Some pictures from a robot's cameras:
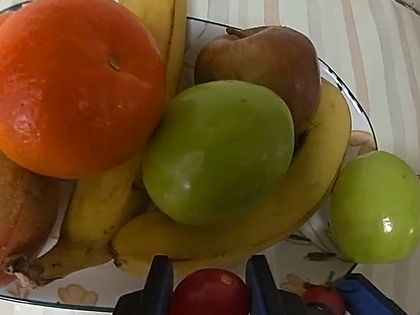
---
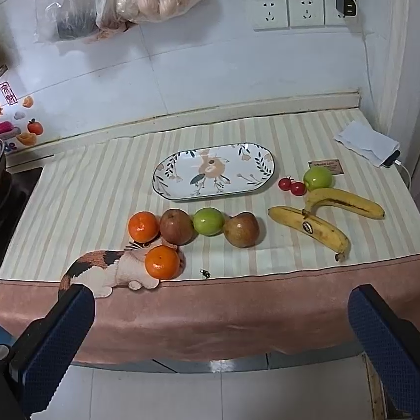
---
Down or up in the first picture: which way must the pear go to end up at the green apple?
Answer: Down
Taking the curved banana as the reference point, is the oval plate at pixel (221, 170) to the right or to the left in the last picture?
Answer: Left
